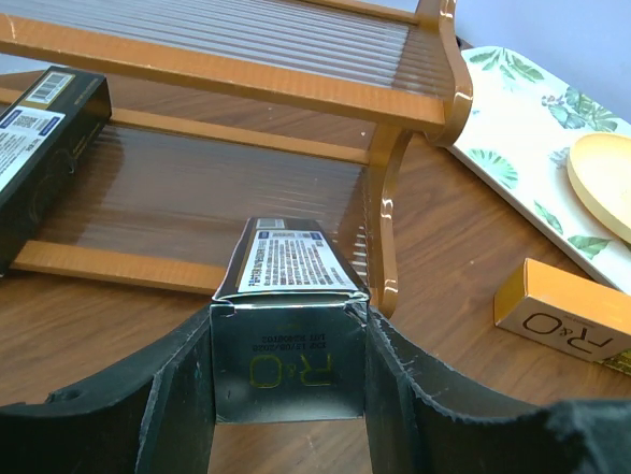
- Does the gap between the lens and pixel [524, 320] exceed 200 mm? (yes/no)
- yes
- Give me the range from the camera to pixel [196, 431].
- Looks like 62 mm.
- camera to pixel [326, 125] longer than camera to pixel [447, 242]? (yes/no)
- yes
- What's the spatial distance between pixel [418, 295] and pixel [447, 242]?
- Estimated: 74 mm.
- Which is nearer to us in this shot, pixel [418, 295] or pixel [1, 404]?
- pixel [1, 404]
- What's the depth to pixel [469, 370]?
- I'd say 311 mm.
